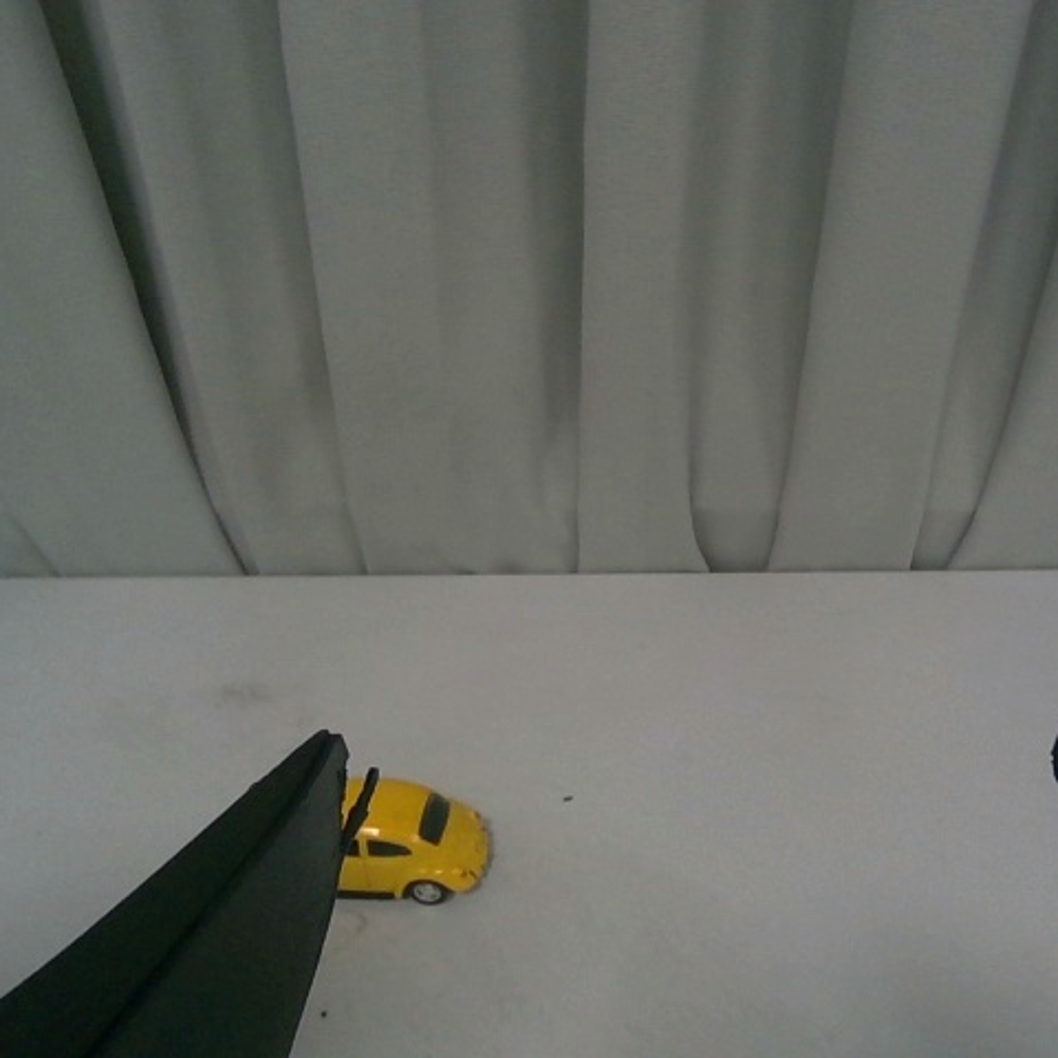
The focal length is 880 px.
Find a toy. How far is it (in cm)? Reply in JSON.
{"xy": [422, 843], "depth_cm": 36.6}
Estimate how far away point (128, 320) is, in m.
0.48
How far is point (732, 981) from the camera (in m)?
0.34
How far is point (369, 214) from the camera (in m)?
0.44
